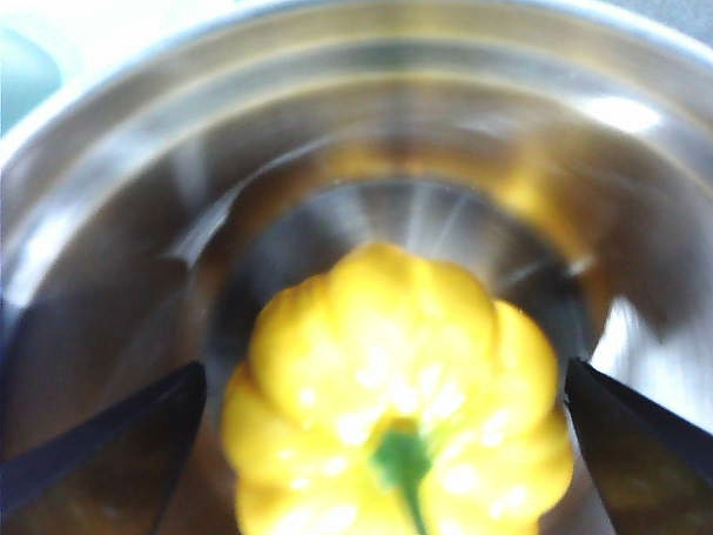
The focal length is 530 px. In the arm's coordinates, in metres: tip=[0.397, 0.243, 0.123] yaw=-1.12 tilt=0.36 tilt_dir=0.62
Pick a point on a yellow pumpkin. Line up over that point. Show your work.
Yellow pumpkin: at (399, 382)
Going straight down, the gripper lands at: (389, 378)
Offset right in the image ≈ 0.003 m
Offset up in the image ≈ 0.005 m
Image right, in the arm's axes = (cos(yaw), sin(yaw)) = (cos(-1.12), sin(-1.12)) = (0.436, -0.900)
Image up, in the arm's axes = (-sin(yaw), cos(yaw)) = (0.900, 0.436)
Move = offset right × image right + offset up × image up = 0.003 × (0.436, -0.900) + 0.005 × (0.900, 0.436) = (0.006, -0.001) m
Goal = tip + move = (0.397, 0.243) + (0.006, -0.001) = (0.403, 0.242) m
Distance to move = √(0.006² + (-0.001)²) = 0.006 m
Lined up before the move (within 0.02 m)? 0.006 < 0.02, so yes
